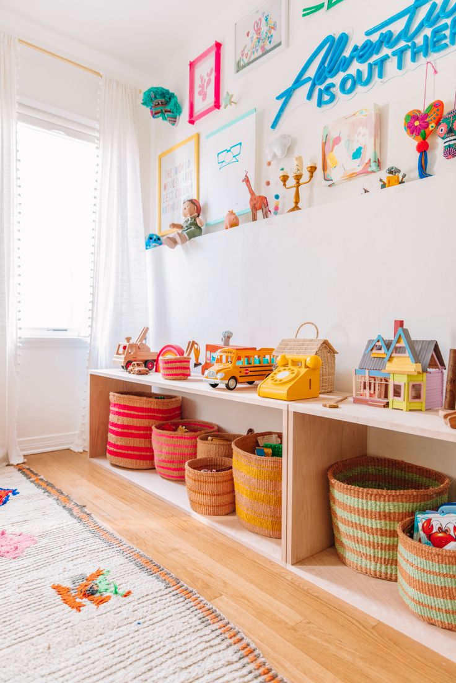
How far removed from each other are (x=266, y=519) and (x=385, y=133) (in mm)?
1405

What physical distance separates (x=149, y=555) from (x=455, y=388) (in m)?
1.03

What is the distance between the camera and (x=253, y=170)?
84.3 inches

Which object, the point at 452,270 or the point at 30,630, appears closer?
the point at 30,630

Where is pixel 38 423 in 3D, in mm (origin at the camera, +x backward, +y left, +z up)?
(-2602, 1094, -474)

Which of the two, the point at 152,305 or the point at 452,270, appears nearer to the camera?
the point at 452,270

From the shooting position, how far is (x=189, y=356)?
2.15m

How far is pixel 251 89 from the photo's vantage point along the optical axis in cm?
218

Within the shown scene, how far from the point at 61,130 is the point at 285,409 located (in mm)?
2286

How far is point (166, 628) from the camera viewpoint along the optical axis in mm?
1054

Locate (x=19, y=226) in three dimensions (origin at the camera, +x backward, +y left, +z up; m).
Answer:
(-2.43, 1.13, 0.62)

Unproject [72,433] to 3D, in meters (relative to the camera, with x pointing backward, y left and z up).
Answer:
(-2.73, 0.94, -0.56)

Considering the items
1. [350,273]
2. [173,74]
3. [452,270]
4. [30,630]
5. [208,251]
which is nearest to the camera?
[30,630]

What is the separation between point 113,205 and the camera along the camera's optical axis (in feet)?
8.93

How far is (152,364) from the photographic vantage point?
2340mm

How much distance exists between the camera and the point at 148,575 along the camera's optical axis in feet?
4.20

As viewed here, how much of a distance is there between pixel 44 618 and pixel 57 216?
2213 mm

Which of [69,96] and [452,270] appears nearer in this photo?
[452,270]

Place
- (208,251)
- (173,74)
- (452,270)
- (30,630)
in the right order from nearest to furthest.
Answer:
(30,630) → (452,270) → (208,251) → (173,74)

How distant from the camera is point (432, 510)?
121cm

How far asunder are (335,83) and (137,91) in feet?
5.27

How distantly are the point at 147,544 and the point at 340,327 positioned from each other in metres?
1.01

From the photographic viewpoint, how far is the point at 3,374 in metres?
2.38
